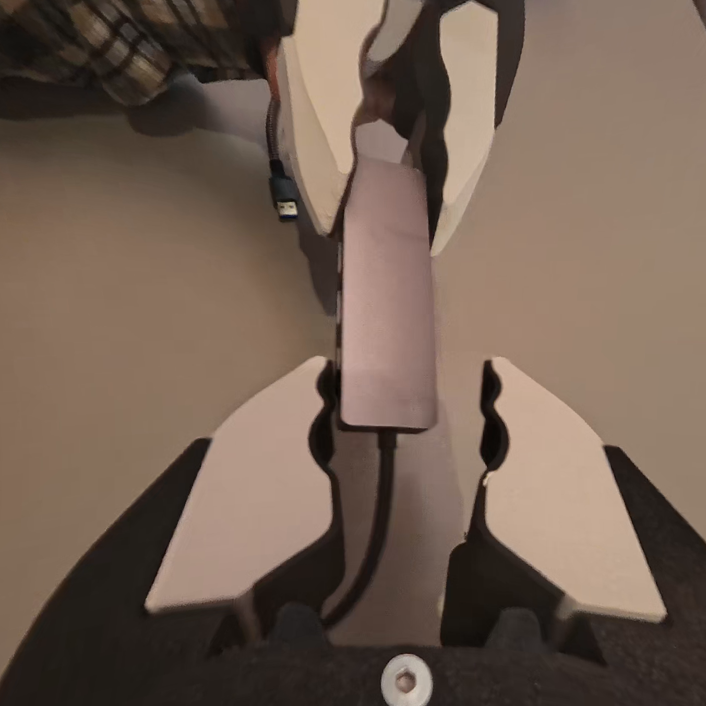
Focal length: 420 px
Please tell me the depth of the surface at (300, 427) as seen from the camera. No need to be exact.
10 cm
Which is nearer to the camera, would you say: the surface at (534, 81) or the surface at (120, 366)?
the surface at (120, 366)
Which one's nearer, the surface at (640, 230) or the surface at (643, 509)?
the surface at (643, 509)
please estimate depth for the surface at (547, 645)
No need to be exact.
6 cm
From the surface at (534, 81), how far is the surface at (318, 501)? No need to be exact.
40 cm
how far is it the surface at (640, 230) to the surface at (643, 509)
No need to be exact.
29 cm
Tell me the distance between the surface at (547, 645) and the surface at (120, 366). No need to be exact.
26 cm
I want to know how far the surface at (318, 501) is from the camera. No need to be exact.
8 cm
